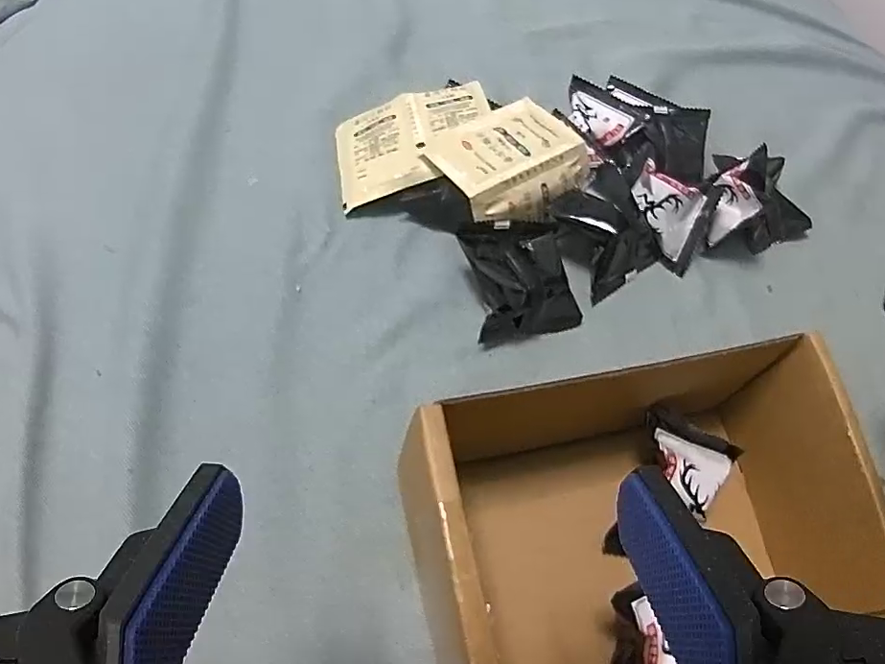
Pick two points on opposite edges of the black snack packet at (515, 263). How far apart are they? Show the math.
Actual size: about 5.7 cm
Edge pixels: (507, 221), (531, 334)
Size in the image = sqrt((531 - 507)^2 + (334 - 221)^2) = 116 px
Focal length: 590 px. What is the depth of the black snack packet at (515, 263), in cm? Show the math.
Distance from the camera = focal length * actual size / size in the image = 590 * 5.7 / 116 = 29.0 cm
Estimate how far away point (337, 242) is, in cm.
30.3
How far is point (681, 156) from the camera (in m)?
0.325
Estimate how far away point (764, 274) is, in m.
0.319
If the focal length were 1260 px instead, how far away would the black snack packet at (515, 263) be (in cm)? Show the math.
Distance from the camera = focal length * actual size / size in the image = 1260 * 5.7 / 116 = 61.9 cm
